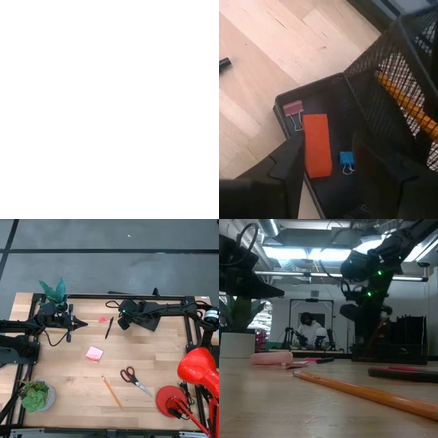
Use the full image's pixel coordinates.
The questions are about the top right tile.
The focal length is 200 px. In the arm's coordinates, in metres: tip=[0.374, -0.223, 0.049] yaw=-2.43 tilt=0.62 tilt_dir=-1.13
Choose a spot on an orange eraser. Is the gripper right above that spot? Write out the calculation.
Orange eraser: pixel (317, 145)
Where the gripper would land: (310, 146)
Offset right in the picture ≈ 0.006 m
Offset up in the picture ≈ 0.000 m
Picture right, in the arm's axes = (cos(yaw), sin(yaw)) = (cos(-2.43), sin(-2.43)) = (-0.757, -0.653)
Picture up, in the arm's axes = (-sin(yaw), cos(yaw)) = (0.653, -0.757)
Move = offset right × picture right + offset up × picture up = 0.006 × (-0.757, -0.653) + 0.000 × (0.653, -0.757) = (-0.005, -0.004) m
Target = tip + move = (0.374, -0.223) + (-0.005, -0.004) = (0.369, -0.227) m
Distance to move = √((-0.005)² + (-0.004)²) = 0.006 m
Lined up (within 0.02 m)? 0.006 < 0.02, so yes
